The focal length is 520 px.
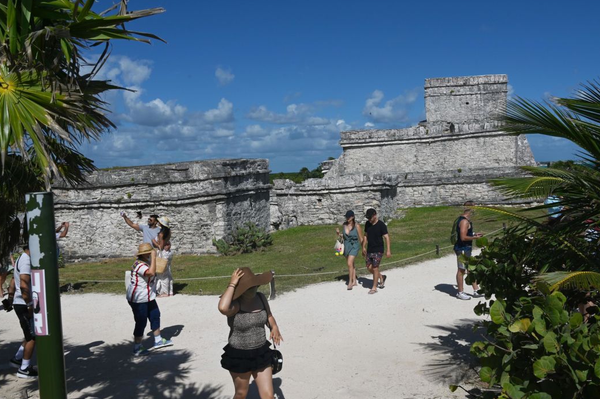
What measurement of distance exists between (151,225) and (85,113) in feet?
22.1

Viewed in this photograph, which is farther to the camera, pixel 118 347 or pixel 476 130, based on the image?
pixel 476 130

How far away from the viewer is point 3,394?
5.86 metres

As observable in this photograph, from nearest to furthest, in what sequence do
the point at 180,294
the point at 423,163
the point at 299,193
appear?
1. the point at 180,294
2. the point at 299,193
3. the point at 423,163

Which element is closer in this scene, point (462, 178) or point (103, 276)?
point (103, 276)

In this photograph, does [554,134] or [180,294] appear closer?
[554,134]

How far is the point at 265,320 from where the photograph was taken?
4778 mm

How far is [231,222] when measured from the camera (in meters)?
14.9

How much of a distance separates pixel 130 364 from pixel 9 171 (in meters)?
3.08

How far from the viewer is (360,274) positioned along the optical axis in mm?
10973

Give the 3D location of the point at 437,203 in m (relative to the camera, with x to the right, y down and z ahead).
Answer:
(5.93, 0.17, 22.48)

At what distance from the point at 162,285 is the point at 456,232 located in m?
5.66

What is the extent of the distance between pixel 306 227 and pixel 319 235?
1.67 meters

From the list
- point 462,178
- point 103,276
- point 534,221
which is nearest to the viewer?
point 534,221

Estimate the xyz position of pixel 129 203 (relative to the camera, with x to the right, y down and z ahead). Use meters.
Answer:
(-4.84, 0.11, 14.84)

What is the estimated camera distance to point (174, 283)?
1114 cm

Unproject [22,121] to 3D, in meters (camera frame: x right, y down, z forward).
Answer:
(-1.95, -0.55, 3.67)

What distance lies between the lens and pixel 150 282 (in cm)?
726

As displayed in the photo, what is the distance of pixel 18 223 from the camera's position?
5.85 m

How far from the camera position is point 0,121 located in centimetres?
371

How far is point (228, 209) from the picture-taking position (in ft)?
48.2

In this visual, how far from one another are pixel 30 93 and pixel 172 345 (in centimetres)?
459

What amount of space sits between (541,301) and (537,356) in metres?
0.42
